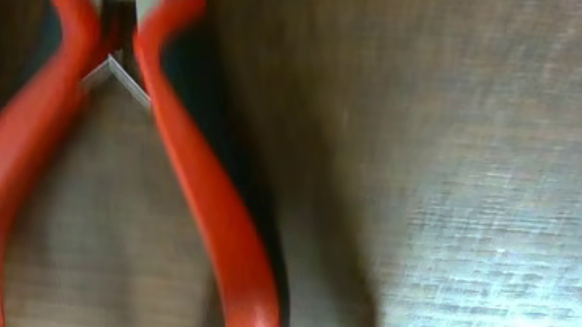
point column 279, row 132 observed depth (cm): 9.0
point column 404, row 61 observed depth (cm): 8.5
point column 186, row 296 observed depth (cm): 10.1
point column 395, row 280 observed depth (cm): 9.7
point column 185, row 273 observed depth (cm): 9.9
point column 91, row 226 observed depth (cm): 9.7
